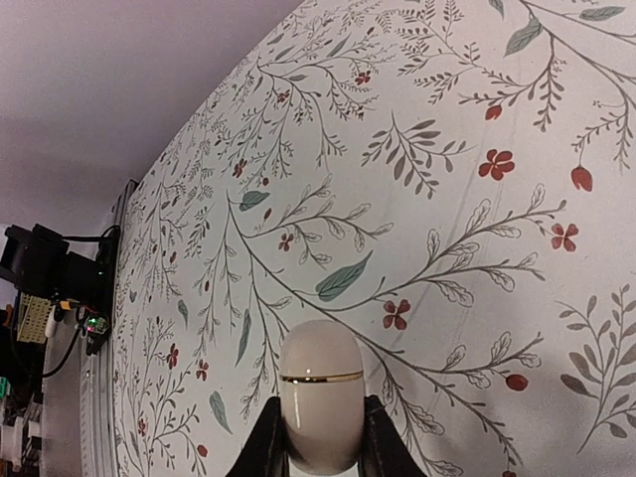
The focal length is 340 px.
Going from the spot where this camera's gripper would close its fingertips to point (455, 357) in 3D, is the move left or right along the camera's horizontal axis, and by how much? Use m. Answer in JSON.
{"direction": "right", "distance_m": 0.050}

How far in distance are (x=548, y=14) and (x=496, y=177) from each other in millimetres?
122

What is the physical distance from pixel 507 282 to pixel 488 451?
6.2 centimetres

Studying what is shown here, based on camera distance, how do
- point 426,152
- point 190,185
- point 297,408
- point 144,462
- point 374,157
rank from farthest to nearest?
point 190,185 → point 144,462 → point 374,157 → point 426,152 → point 297,408

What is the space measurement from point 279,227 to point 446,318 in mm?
121

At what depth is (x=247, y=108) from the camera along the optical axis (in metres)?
0.32

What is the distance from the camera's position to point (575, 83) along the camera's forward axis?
11.8cm

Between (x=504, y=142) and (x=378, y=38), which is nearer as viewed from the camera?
(x=504, y=142)

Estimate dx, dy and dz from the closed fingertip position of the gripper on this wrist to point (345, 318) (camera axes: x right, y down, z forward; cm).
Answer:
(1.1, -1.4, 6.0)

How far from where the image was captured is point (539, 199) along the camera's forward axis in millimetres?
116

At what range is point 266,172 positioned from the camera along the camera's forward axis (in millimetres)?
248

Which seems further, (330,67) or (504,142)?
(330,67)

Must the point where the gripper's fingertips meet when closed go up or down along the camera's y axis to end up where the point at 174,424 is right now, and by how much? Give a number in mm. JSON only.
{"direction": "down", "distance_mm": 82}

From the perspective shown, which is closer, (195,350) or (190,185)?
(195,350)

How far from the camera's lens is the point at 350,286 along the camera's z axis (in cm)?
15.9

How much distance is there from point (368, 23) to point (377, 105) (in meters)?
0.12

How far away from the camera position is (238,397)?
174mm

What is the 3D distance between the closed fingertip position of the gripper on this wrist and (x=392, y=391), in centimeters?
4.2

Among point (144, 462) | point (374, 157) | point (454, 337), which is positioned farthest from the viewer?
point (144, 462)

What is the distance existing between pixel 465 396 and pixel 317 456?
2.58 inches

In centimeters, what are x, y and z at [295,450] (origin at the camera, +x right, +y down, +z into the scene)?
(-0.6, 5.1, 7.0)

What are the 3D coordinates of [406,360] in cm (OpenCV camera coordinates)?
(3.5, 4.9, 12.6)

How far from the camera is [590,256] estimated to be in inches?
3.71

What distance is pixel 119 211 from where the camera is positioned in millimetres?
520

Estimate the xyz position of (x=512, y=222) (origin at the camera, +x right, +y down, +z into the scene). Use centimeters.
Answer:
(7.7, -0.6, 12.0)

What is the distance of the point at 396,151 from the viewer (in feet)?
0.57

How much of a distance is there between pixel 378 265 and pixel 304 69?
216mm
